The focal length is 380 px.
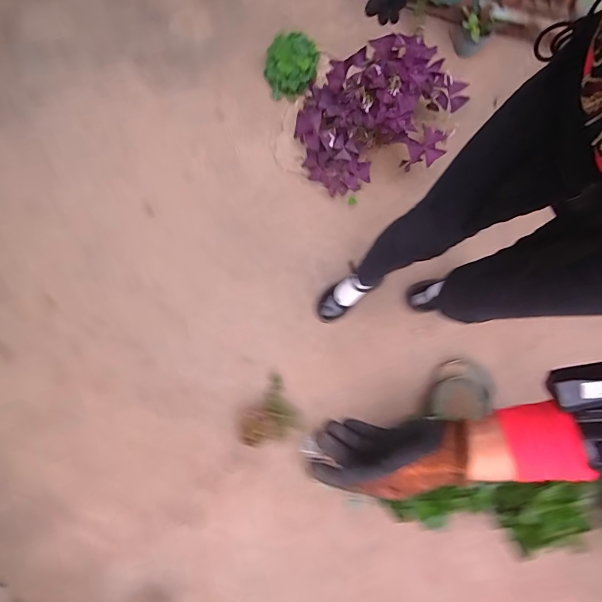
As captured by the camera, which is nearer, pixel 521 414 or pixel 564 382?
pixel 564 382

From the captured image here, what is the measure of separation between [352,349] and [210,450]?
53.7 centimetres

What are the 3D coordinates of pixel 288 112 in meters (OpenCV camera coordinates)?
(-0.044, -0.642, 1.299)

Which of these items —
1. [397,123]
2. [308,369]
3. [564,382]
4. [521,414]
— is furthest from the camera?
[308,369]

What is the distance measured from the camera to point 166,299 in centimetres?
116.7

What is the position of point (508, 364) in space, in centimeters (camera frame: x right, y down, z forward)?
(65.1, 20.1, 120.0)

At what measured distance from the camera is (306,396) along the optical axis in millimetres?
1190

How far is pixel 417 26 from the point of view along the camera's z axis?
51.07 inches

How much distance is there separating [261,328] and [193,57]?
0.93 m

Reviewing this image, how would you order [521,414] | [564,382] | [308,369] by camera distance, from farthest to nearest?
[308,369]
[521,414]
[564,382]

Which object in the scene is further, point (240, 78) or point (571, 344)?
point (240, 78)

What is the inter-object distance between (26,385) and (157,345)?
378mm

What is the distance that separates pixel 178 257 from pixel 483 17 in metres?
1.26

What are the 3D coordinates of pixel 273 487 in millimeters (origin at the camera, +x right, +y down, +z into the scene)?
(-83, 567, 1159)

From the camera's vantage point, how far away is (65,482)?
1.10 metres

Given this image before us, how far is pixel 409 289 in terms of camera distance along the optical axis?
1.24 meters

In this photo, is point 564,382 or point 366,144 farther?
point 366,144

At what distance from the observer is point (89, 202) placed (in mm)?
1192

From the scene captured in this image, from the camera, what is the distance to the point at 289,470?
1.16 meters

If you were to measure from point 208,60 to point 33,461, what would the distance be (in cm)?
135.1

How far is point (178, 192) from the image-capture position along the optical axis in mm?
1251

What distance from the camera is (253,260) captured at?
1.25 m

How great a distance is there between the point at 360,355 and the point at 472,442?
0.87 meters
